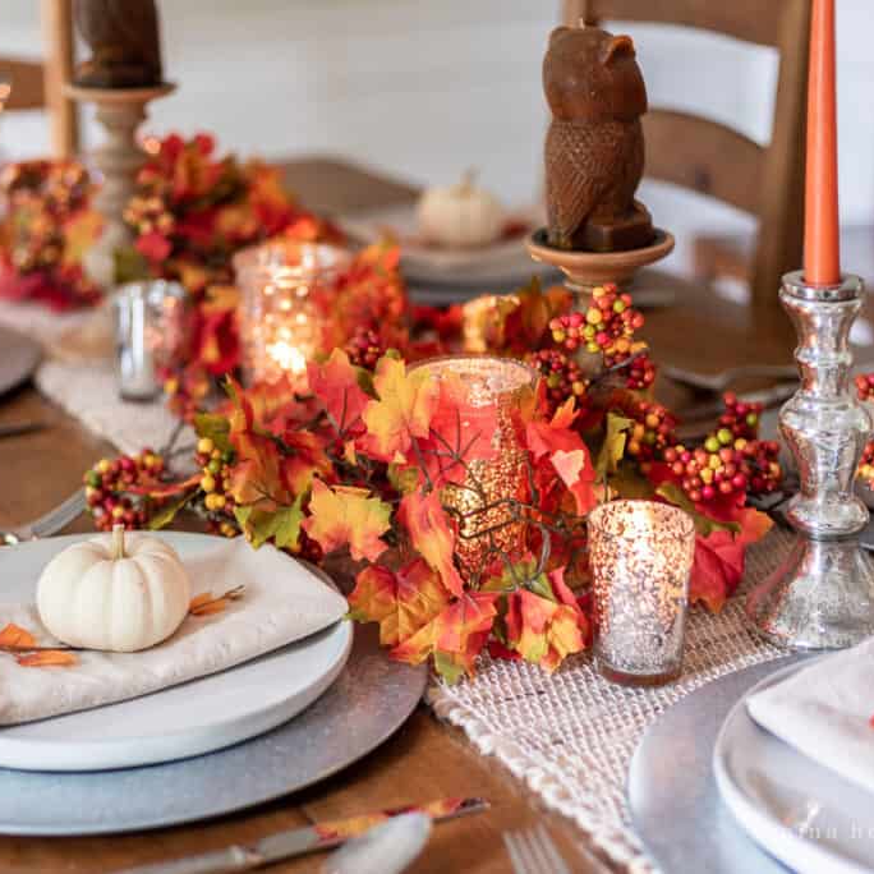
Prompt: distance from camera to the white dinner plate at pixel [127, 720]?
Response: Approximately 1.24 metres

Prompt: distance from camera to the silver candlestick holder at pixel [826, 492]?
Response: Approximately 1.34 metres

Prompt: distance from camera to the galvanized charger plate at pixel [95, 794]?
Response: Approximately 1.19 metres

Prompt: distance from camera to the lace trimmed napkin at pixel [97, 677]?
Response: Approximately 1.25 metres

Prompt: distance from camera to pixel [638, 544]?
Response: Approximately 1.27 metres

